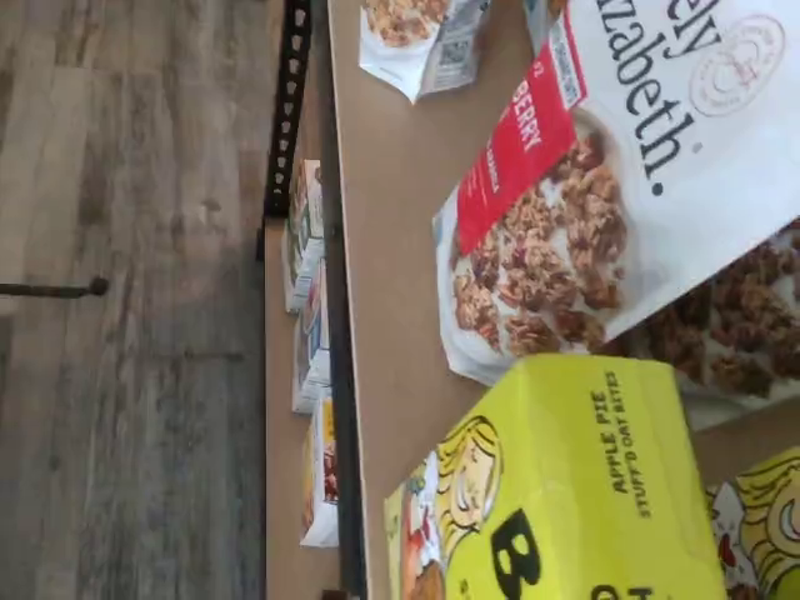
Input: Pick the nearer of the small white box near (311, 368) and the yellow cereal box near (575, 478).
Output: the yellow cereal box
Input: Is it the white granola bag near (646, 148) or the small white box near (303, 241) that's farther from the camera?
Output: the small white box
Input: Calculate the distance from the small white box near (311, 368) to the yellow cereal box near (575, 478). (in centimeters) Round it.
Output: 74 centimeters
